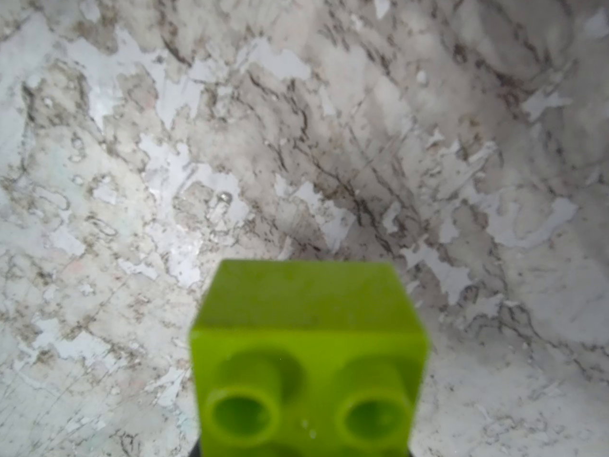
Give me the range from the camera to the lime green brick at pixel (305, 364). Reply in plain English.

The estimated depth of the lime green brick at pixel (305, 364) from the camera is 5.5 centimetres.

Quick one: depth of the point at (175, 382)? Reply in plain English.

In camera coordinates, the point at (175, 382) has a depth of 11.8 centimetres.

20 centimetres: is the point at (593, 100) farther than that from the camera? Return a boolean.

False

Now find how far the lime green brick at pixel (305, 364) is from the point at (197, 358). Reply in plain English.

The segment joining the point at (197, 358) and the lime green brick at pixel (305, 364) has a length of 1.9 centimetres.

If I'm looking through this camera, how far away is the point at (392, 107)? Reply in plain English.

The depth of the point at (392, 107) is 8.8 centimetres.

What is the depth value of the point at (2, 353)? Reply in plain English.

Seen from the camera, the point at (2, 353) lies at a depth of 11.1 centimetres.

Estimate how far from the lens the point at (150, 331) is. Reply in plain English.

In camera coordinates, the point at (150, 331) has a depth of 11.0 centimetres.

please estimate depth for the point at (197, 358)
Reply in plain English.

From the lens, the point at (197, 358) is about 5.4 centimetres away.

